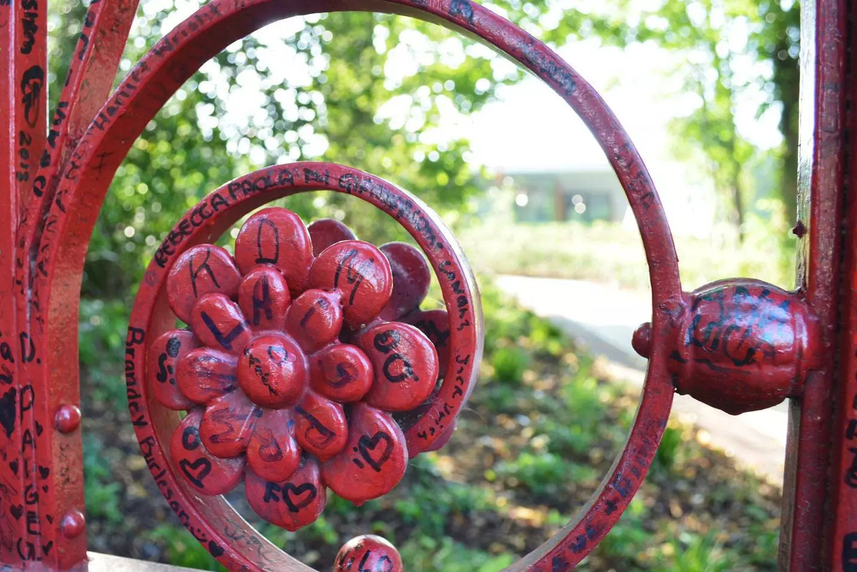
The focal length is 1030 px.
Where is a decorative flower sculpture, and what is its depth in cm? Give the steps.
Location: (296, 363)
Edge pixels: (256, 510), (336, 223)
Size in the image = √((336 - 256)² + (510 - 223)²) = 298 px
Real size ≈ 12.0 cm
Depth = focal length × real size / size in the image = 1030 × 12.0 / 298 = 41.5 cm
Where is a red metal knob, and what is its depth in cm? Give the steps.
Location: (738, 344)
Edge pixels: (635, 350), (817, 342)
Size in the image = √((817 - 635)² + (350 - 342)²) = 182 px
Real size ≈ 6.8 cm
Depth = focal length × real size / size in the image = 1030 × 6.8 / 182 = 38.5 cm
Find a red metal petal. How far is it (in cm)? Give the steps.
Location: (368, 457)
Edge pixels: (349, 499), (386, 413)
Size in the image = √((386 - 349)² + (499 - 413)²) = 94 px
Real size ≈ 3.7 cm
Depth = focal length × real size / size in the image = 1030 × 3.7 / 94 = 40.5 cm
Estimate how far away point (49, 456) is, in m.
0.451
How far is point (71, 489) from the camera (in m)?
0.459
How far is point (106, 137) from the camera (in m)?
0.432
